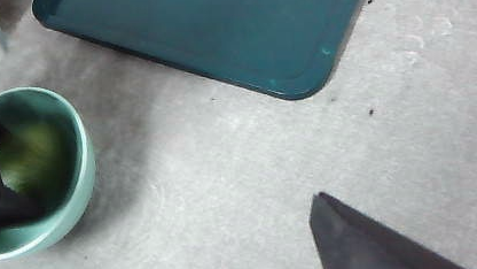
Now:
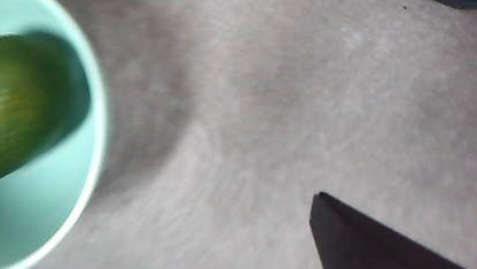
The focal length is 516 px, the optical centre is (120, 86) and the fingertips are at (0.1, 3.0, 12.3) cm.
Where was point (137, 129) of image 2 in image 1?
[114, 189]
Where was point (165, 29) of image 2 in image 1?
[130, 128]
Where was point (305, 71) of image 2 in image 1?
[210, 143]
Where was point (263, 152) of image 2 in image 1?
[189, 193]
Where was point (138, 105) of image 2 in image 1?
[114, 174]
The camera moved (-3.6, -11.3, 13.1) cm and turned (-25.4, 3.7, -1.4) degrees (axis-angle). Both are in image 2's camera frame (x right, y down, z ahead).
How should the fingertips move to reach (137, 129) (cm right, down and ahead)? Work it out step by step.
Same point in image 1: (114, 189)
Lens distortion: small
Without the rotation = (114, 189) rotated by (25.4, -3.7, 1.4) degrees = (80, -44)
Disparity in y = -44 - 129 = -173 px
Pixels from centre = -44 - 86 = -130 px
Depth = (focal length * move down - pixels from centre * move ahead) / disparity = (516 * (-11.3) - (-130) * 13.1) / (-173) = (-5830.8 - (-1703)) / (-173) = -4127.8 / (-173) = 23.9 cm
Right of the camera = (x - centre x) * depth / focal length = (137 - 120) * 23.9 / 516 = 0.8 cm
Down from the camera = (y - centre y) * depth / focal length = (129 - 86) * 23.9 / 516 = 2.0 cm
From the fingertips = (right, down, depth) - fingertips = (0.8, 2.0, 23.9) - (0.1, 3.0, 12.3) = (0.7, -1.0, 11.6) cm
Is that point where the fingertips would close? no
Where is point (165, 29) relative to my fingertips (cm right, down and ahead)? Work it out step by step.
Same point in image 1: (130, 128)
Lens distortion: small
Without the rotation = (130, 128) rotated by (25.4, -3.7, 1.4) degrees = (98, -110)
Disparity in y = -110 - 29 = -139 px
Pixels from centre = -110 - 86 = -196 px
Depth = (focal length * move down - pixels from centre * move ahead) / disparity = (516 * (-11.3) - (-196) * 13.1) / (-139) = (-5830.8 - (-2567.6)) / (-139) = -3263.2 / (-139) = 23.5 cm
Right of the camera = (x - centre x) * depth / focal length = (165 - 120) * 23.5 / 516 = 2.0 cm
Down from the camera = (y - centre y) * depth / focal length = (29 - 86) * 23.5 / 516 = -2.6 cm
From the fingertips = (right, down, depth) - fingertips = (2.0, -2.6, 23.5) - (0.1, 3.0, 12.3) = (1.9, -5.6, 11.2) cm
Is that point where the fingertips would close? no
